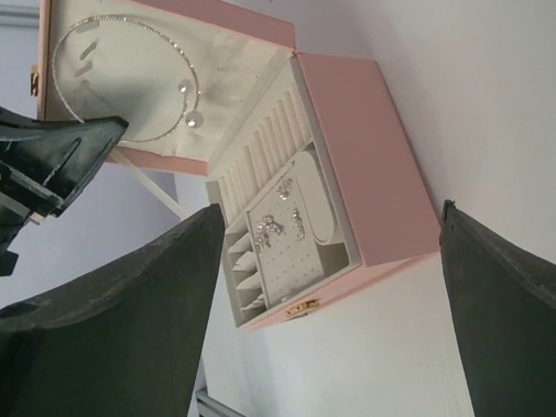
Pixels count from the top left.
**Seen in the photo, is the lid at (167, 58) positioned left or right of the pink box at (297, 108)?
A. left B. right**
A

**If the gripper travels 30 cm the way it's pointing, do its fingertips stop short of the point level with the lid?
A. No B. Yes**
A

